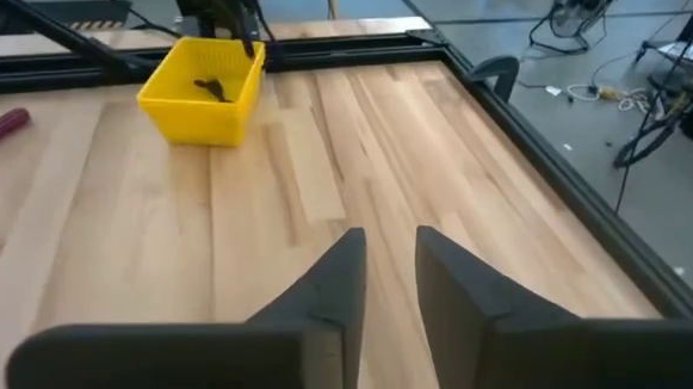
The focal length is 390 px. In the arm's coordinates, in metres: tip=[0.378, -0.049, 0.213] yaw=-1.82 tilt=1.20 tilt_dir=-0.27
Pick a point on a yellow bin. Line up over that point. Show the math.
Yellow bin: pixel (193, 119)
Going straight down, the gripper lands: below the image
Error right in the image ≈ -0.185 m
Error up in the image ≈ 0.292 m
Image right, in the arm's axes = (cos(yaw), sin(yaw)) = (cos(-1.82), sin(-1.82)) = (-0.247, -0.969)
Image up, in the arm's axes = (-sin(yaw), cos(yaw)) = (0.969, -0.247)
Move = error right × image right + error up × image up = -0.185 × (-0.247, -0.969) + 0.292 × (0.969, -0.247) = (0.329, 0.107) m
Goal = tip + move = (0.378, -0.049) + (0.329, 0.107) = (0.707, 0.058) m
Length of the move = √(0.329² + 0.107²) = 0.346 m
Lined up before moving (within 0.02 m)? 0.346 ≥ 0.02, so no
